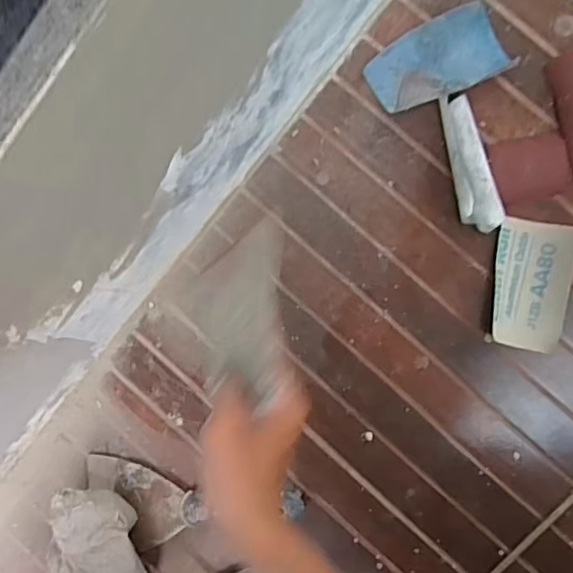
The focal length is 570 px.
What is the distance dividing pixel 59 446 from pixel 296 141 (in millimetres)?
352

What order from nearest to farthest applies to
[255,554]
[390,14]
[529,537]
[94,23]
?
1. [94,23]
2. [255,554]
3. [529,537]
4. [390,14]

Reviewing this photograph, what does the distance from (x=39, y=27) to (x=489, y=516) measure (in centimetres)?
44.5

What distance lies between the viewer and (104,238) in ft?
1.328

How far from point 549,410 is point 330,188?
26.0 cm

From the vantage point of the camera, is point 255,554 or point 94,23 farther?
point 255,554

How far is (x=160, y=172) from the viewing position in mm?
407

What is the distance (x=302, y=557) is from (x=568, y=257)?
29.8cm

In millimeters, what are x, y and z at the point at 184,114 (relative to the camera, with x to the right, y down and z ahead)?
(-63, -106, 390)

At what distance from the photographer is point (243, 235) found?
508mm

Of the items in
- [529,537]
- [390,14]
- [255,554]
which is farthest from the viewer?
[390,14]

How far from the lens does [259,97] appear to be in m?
0.443

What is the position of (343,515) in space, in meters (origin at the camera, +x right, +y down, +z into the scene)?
(0.051, 0.203, 0.472)

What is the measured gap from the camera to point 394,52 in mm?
483

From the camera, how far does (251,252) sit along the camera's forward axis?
19.94 inches

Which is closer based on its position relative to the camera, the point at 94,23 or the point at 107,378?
the point at 94,23

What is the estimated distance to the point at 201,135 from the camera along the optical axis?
416 millimetres

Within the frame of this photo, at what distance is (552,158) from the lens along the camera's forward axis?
452 millimetres

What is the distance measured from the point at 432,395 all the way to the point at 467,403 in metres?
0.030

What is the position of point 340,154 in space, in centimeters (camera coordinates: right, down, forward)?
(4.7, -10.5, 49.3)

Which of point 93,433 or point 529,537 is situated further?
point 93,433

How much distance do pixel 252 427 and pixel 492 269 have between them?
0.239 meters

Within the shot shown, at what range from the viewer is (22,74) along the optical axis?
272 millimetres
